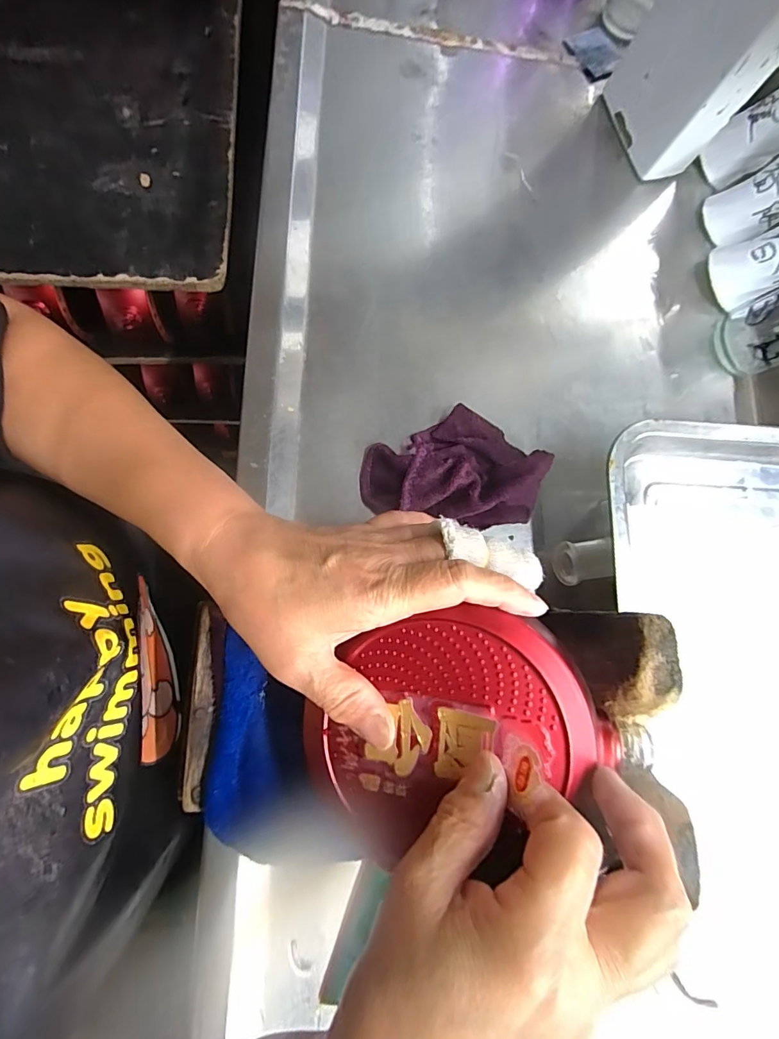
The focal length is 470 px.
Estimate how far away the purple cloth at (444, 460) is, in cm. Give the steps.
Endpoints: (365, 451), (544, 478)
Actual size: about 13.4 cm
Size in the image = sqrt((544 - 365)^2 + (478 - 451)^2) = 181 px
Depth = focal length * actual size / size in the image = 470 * 13.4 / 181 = 34.8 cm
